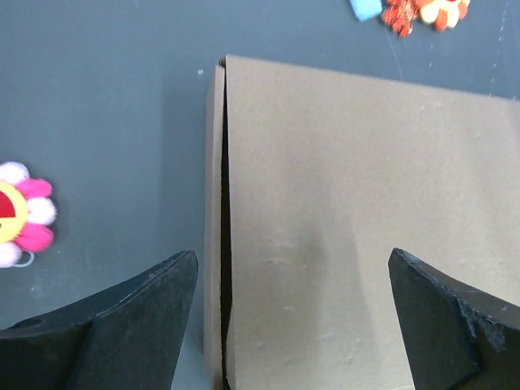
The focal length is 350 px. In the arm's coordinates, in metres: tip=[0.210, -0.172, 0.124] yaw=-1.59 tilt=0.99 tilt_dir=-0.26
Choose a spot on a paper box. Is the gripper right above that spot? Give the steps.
Paper box: pixel (335, 168)
Where the gripper would land: (274, 256)
Error right in the image ≈ 0.037 m
Error up in the image ≈ 0.048 m
Image right, in the arm's axes = (cos(yaw), sin(yaw)) = (cos(-1.59), sin(-1.59)) = (-0.019, -1.000)
Image up, in the arm's axes = (-sin(yaw), cos(yaw)) = (1.000, -0.019)
Move = error right * image right + error up * image up = 0.037 * (-0.019, -1.000) + 0.048 * (1.000, -0.019) = (0.047, -0.038) m
Target = tip + move = (0.210, -0.172) + (0.047, -0.038) = (0.257, -0.210) m
Length of the move = sqrt(0.047^2 + (-0.038)^2) = 0.060 m
Lined up (within 0.02 m)? 0.060 >= 0.02, so no
